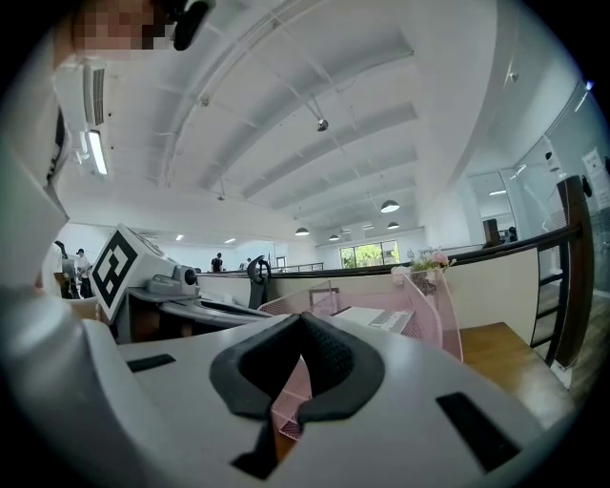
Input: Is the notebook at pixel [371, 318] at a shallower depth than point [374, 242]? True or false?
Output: True
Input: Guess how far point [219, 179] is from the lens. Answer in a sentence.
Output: Point [219, 179] is at a depth of 10.8 feet.
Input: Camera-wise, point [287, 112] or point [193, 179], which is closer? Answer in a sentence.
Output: When point [287, 112] and point [193, 179] are compared by distance to the camera, the closer is point [287, 112].
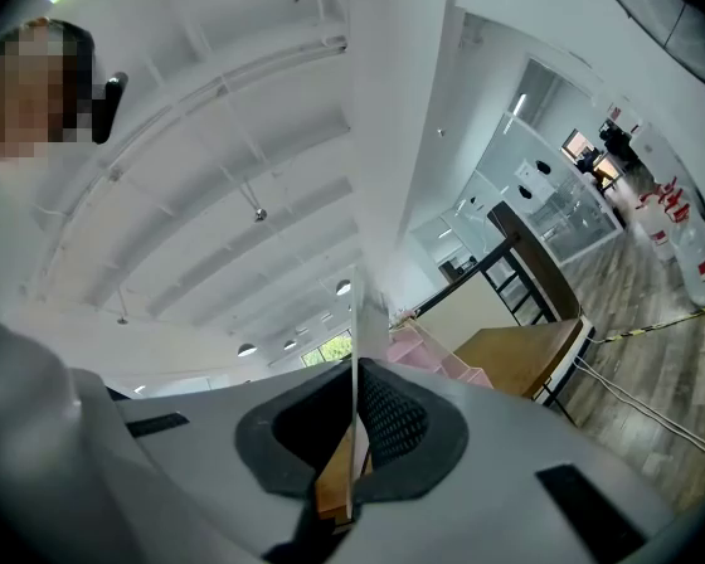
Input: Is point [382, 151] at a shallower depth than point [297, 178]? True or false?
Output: True
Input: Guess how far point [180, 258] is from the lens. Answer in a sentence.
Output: Point [180, 258] is at a depth of 8.7 feet.
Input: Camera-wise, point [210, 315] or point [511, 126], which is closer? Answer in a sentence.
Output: When point [210, 315] and point [511, 126] are compared by distance to the camera, the closer is point [511, 126].
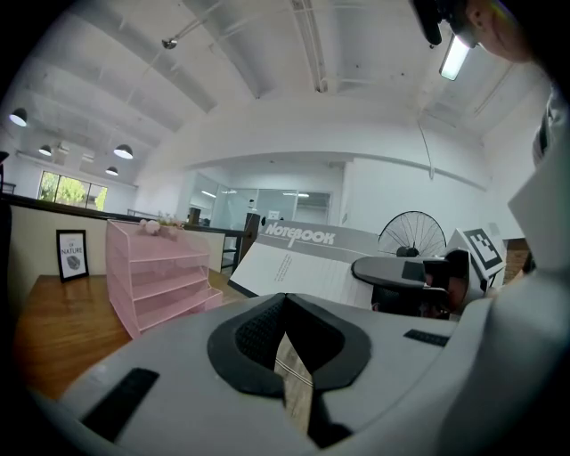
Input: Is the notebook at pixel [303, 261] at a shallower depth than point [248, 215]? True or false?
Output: True
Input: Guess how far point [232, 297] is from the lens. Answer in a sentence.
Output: Point [232, 297] is at a depth of 1.9 feet.
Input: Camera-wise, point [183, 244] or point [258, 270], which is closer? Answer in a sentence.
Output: When point [183, 244] and point [258, 270] are compared by distance to the camera, the closer is point [258, 270].
